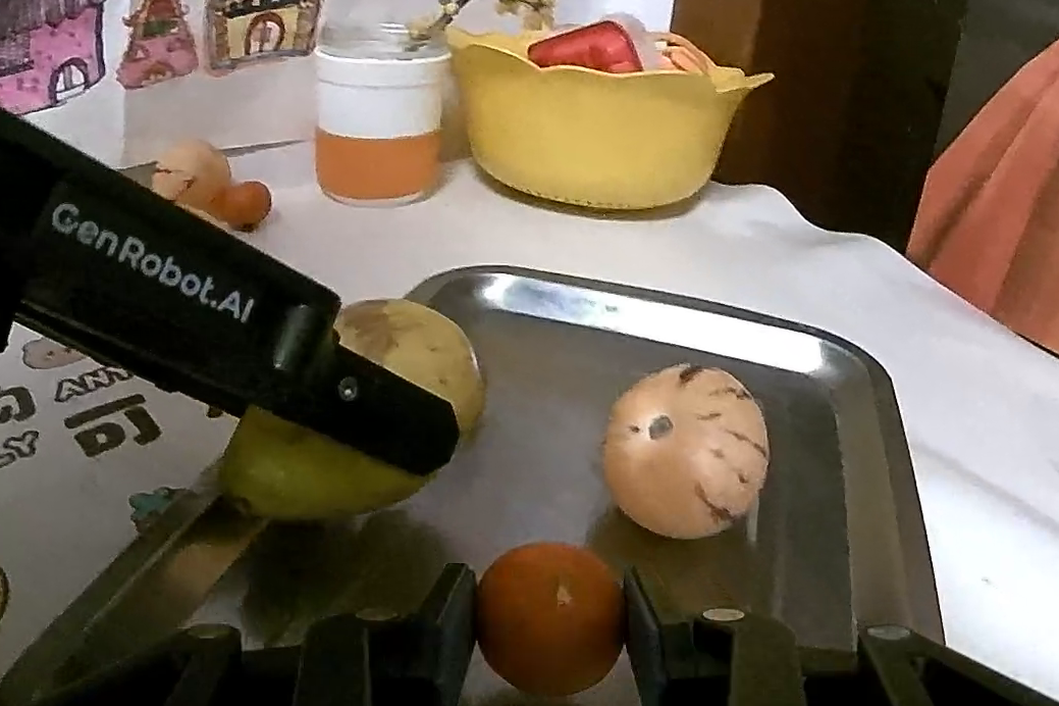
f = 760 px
- If a person has spotted the tan round fruit @ (685,441), is looking rightward in the picture the right advice for finding the large round yellow fruit @ (288,473)?
- No
- Of the tan round fruit @ (685,441) and the large round yellow fruit @ (288,473), how many sit further left in the photo than the large round yellow fruit @ (288,473): none or one?
- None
